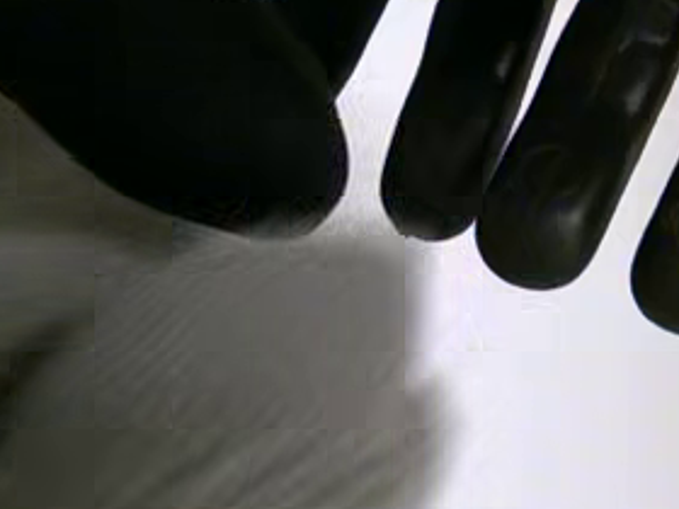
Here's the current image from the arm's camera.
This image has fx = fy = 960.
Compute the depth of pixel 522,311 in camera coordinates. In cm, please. I'd estimate 35.9 cm.
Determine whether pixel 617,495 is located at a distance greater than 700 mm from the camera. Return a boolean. false
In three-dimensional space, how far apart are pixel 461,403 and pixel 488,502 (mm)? They're about 35 mm apart.
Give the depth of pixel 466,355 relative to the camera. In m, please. About 0.321 m.
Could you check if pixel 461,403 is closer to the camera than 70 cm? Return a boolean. true
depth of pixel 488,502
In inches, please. It's 12.3 in away.
